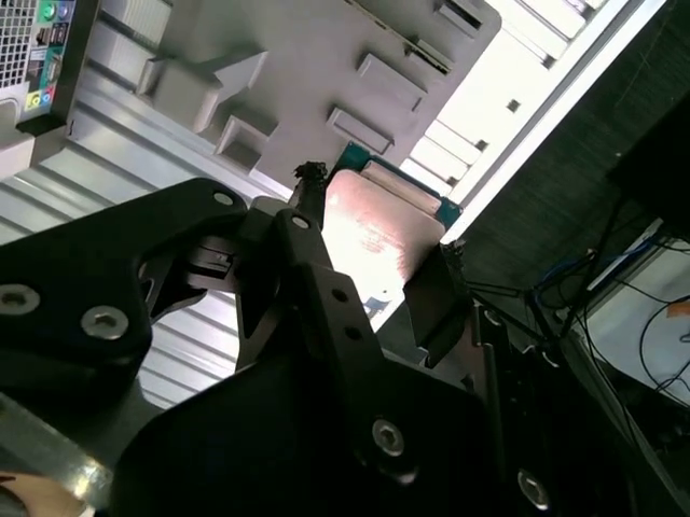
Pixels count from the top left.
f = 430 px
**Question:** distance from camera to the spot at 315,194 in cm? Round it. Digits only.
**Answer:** 13

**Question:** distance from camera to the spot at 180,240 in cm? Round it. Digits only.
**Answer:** 9

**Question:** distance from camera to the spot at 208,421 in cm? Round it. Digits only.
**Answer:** 6

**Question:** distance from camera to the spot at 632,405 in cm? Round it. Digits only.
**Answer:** 161

